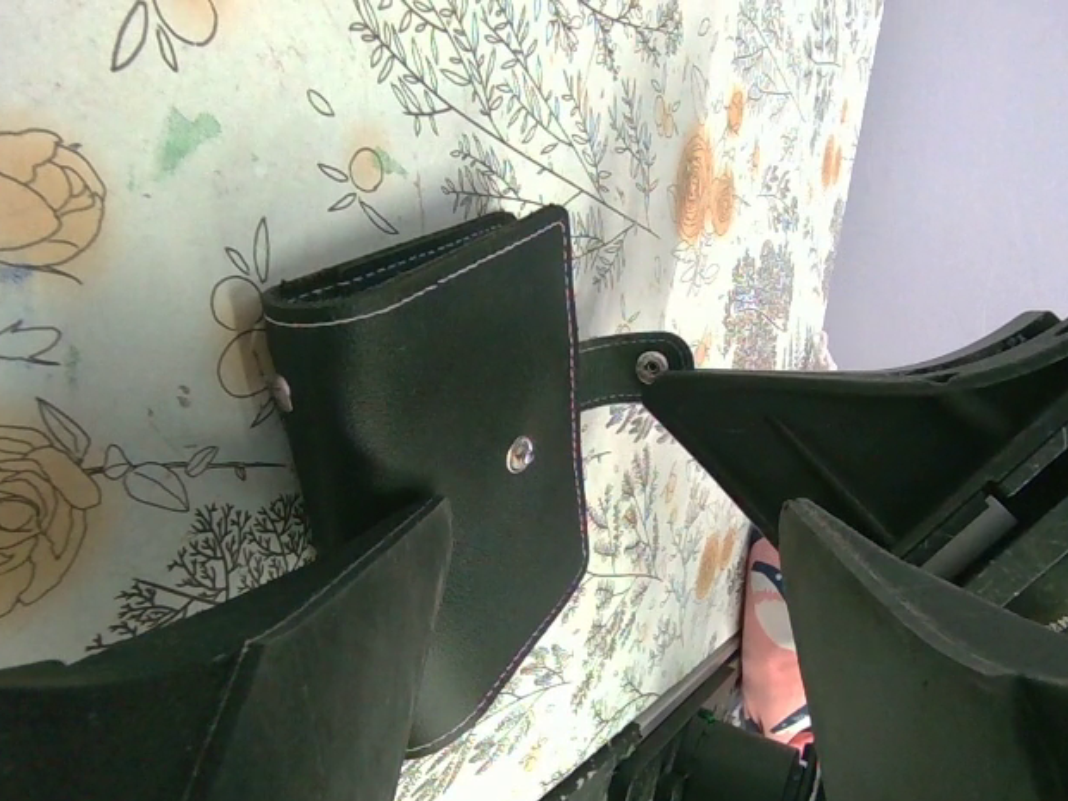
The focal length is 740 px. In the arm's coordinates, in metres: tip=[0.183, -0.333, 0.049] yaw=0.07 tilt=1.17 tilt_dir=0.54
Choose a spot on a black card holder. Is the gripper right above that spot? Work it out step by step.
Black card holder: pixel (436, 383)
Going straight down, the gripper lands at: (490, 482)
Error right in the picture ≈ -0.014 m
Error up in the picture ≈ 0.028 m
Picture right, in the arm's axes = (cos(yaw), sin(yaw)) = (cos(0.07), sin(0.07)) = (0.998, 0.070)
Picture up, in the arm's axes = (-sin(yaw), cos(yaw)) = (-0.070, 0.998)
Move = error right × picture right + error up × picture up = -0.014 × (0.998, 0.070) + 0.028 × (-0.070, 0.998) = (-0.016, 0.027) m
Goal = tip + move = (0.183, -0.333) + (-0.016, 0.027) = (0.167, -0.306) m
Distance to move = √((-0.016)² + 0.027²) = 0.031 m
Lined up (within 0.02 m)? 0.031 ≥ 0.02, so no
